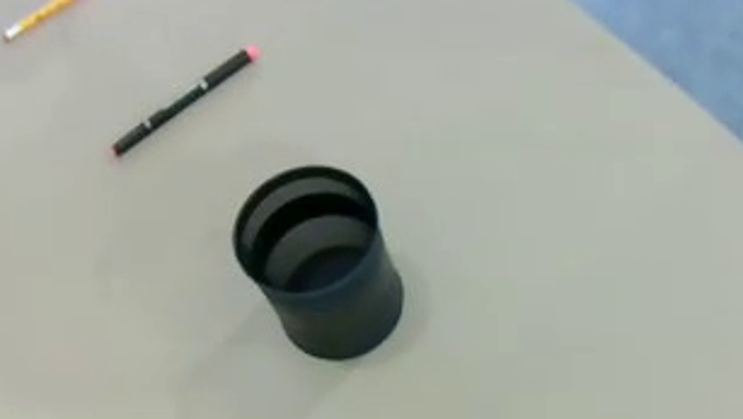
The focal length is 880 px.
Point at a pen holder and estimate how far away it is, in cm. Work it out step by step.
Location: (303, 236)
Edge pixels: (271, 178), (379, 342)
Size in the image = √((379 − 271)² + (342 − 178)²) = 196 px
Actual size ≈ 11.9 cm
Distance from the camera = focal length × actual size / size in the image = 880 × 11.9 / 196 = 53.4 cm
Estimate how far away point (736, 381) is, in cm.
52.7
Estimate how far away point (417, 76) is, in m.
0.630
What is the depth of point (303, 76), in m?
0.638
